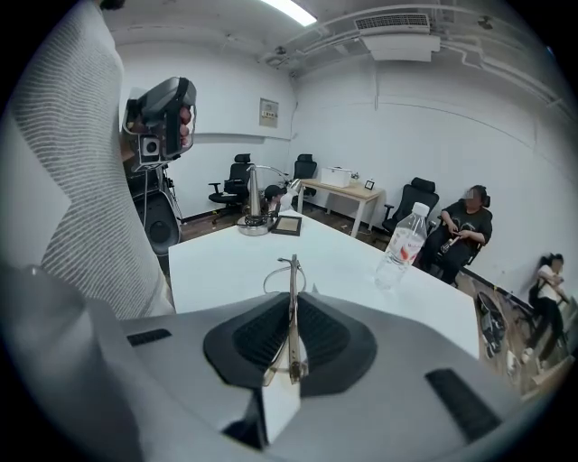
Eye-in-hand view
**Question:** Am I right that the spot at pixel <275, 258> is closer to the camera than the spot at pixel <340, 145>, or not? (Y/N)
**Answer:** Y

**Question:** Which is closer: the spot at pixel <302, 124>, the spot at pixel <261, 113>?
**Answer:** spot at pixel <261, 113>

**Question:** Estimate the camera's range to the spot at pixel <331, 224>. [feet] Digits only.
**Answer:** 7.9

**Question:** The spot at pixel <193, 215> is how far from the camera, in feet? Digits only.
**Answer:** 6.7

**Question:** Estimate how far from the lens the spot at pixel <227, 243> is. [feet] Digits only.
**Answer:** 1.4

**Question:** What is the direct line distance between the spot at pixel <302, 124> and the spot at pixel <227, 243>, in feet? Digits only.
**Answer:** 10.0

